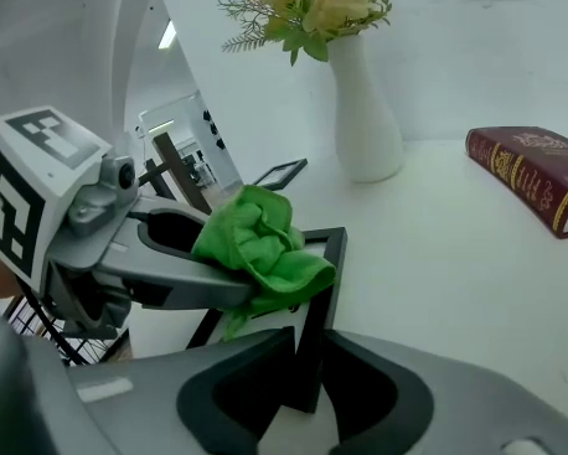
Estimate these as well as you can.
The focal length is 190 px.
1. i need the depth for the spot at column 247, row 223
About 135 mm.
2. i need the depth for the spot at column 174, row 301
About 105 mm.
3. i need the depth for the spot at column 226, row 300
About 123 mm.
